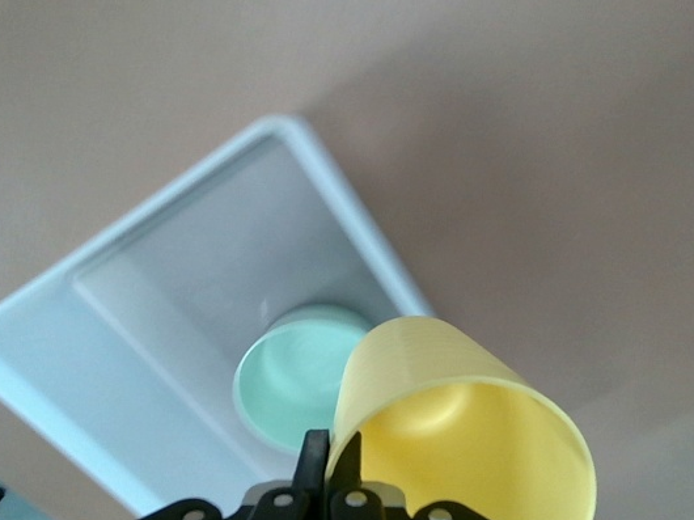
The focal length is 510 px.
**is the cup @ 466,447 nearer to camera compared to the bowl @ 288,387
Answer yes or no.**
Yes

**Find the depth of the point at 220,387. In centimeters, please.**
Approximately 42.7 centimeters.

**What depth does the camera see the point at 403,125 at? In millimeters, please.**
About 341 millimeters.

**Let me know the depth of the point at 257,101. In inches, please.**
Roughly 13.2 inches.

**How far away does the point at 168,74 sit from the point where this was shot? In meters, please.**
It's 0.331 meters away.

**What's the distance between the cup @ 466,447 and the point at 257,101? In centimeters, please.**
Approximately 24.8 centimeters.

